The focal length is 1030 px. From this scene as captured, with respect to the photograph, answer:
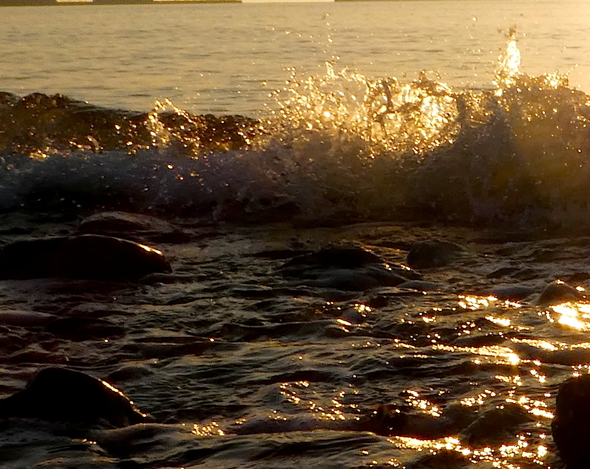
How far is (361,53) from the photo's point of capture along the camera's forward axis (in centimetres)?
2406

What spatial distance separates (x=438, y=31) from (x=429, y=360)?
30236mm

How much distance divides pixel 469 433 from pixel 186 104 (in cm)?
1325

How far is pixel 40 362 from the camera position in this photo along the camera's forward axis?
4.69 m

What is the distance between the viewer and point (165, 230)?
8.20 metres

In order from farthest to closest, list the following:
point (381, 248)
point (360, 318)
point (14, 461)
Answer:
point (381, 248) > point (360, 318) > point (14, 461)

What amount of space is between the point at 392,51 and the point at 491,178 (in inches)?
599

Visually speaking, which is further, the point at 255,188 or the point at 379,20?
the point at 379,20

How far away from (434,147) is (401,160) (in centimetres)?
37

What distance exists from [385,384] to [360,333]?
74 cm

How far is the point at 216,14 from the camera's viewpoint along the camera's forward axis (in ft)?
207

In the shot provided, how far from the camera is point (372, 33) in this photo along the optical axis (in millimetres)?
33514

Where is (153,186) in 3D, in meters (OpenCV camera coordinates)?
(-1.40, -0.48, 10.16)

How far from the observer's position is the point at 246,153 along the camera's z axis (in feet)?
33.5

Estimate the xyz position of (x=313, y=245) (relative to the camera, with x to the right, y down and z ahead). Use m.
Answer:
(0.14, 0.08, 7.61)

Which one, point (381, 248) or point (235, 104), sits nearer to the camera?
point (381, 248)

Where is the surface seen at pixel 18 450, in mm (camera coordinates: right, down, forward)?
(-952, 747, 3547)

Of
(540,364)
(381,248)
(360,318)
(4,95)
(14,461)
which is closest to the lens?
(14,461)

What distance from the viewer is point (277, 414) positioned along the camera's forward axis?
3.95 meters

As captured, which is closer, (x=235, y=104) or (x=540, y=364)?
(x=540, y=364)

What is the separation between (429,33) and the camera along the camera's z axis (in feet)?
107

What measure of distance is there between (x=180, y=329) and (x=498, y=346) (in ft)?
5.19

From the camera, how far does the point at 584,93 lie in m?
10.1
